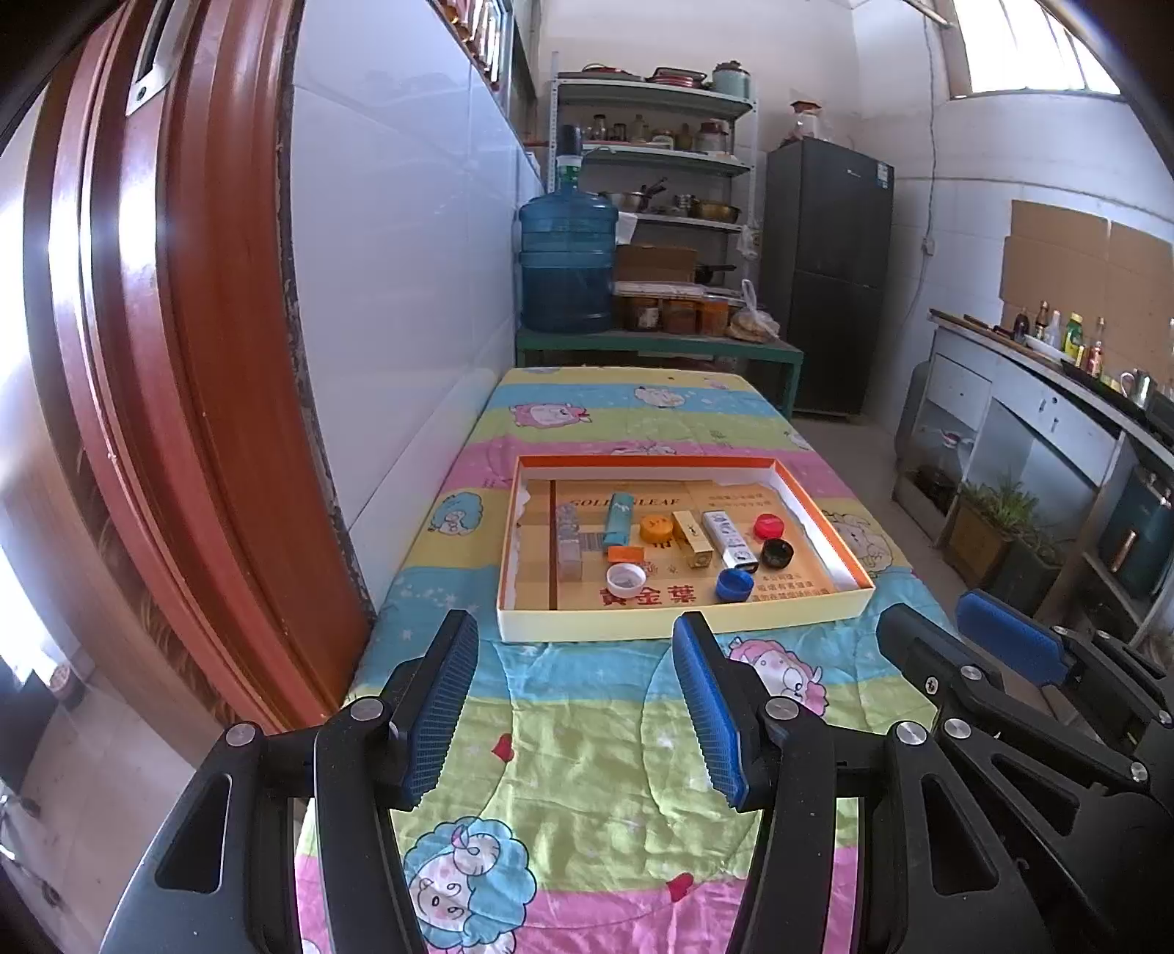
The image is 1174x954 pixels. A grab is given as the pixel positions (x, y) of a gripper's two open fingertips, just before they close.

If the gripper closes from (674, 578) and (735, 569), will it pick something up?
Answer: No

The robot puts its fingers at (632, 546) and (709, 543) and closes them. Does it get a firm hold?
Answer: Yes

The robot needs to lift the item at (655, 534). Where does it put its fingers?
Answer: [[662, 556], [720, 547]]

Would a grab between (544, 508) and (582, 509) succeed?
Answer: No

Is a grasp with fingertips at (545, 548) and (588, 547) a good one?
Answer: Yes

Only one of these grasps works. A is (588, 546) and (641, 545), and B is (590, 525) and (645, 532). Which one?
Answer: A

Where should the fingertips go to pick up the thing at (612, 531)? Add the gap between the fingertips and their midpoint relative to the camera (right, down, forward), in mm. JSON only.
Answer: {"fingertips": [[588, 545], [641, 545]], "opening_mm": 47, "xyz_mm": [32, 37, 402]}

